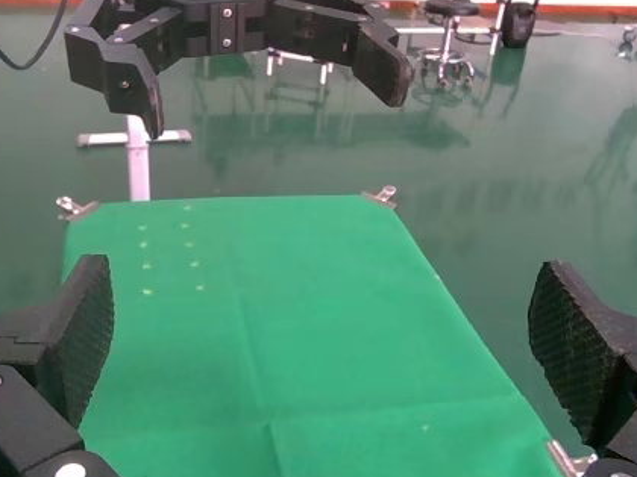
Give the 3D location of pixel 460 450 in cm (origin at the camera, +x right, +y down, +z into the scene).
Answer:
(18.2, 27.4, 86.1)

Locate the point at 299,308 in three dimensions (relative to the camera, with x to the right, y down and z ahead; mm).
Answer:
(-32, 114, 1082)

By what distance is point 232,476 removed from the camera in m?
0.787

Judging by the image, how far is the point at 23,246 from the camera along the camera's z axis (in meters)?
2.357

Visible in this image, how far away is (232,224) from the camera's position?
127.8 centimetres

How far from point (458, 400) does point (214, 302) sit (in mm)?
410

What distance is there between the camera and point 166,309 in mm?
1050

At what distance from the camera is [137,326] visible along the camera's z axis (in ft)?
3.312

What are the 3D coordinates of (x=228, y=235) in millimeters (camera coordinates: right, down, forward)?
(-172, -6, 1249)

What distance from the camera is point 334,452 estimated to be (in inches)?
33.04

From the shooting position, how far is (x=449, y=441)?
873 mm

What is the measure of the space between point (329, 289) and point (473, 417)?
1.075 feet

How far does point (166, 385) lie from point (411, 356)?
36.6 cm

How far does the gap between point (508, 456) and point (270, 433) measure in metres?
0.308

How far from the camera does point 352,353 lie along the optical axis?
39.39 inches

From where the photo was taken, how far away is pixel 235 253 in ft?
3.930
